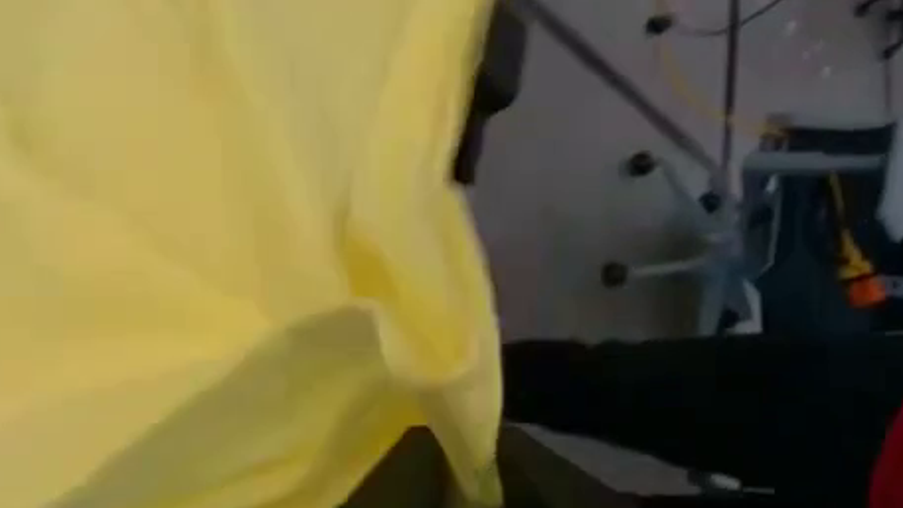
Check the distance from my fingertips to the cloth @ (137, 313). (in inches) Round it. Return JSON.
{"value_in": 5}
